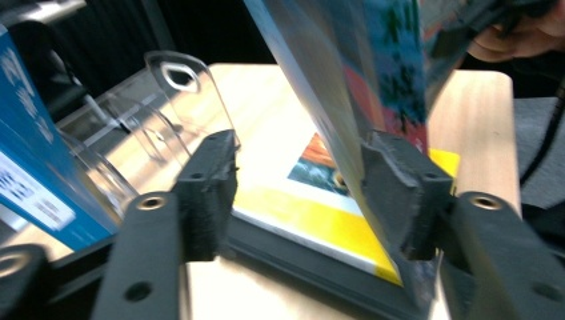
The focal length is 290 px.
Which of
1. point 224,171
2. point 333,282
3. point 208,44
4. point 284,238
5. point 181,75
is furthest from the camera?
point 208,44

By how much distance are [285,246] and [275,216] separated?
0.030 metres

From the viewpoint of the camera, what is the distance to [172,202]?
0.240 feet

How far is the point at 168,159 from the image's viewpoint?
1.544ft

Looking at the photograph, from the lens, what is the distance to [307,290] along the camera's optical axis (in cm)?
25.8

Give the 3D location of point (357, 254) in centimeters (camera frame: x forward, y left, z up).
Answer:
(24.2, -6.3, -7.8)

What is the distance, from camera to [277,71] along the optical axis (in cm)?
60.8

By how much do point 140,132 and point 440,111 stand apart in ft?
1.461

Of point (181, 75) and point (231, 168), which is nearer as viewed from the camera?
point (231, 168)

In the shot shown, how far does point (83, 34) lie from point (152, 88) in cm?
209.4

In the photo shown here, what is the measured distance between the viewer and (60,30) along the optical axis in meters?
1.872

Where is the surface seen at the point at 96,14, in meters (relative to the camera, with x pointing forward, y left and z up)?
(2.062, 1.337, 1.052)

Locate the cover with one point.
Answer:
(393, 74)

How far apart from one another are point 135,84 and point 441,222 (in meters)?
0.463

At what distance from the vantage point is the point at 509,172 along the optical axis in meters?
0.320

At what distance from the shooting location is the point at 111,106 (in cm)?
41.0

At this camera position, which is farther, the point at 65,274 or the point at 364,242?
the point at 364,242

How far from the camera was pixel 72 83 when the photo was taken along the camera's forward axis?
60.69 inches
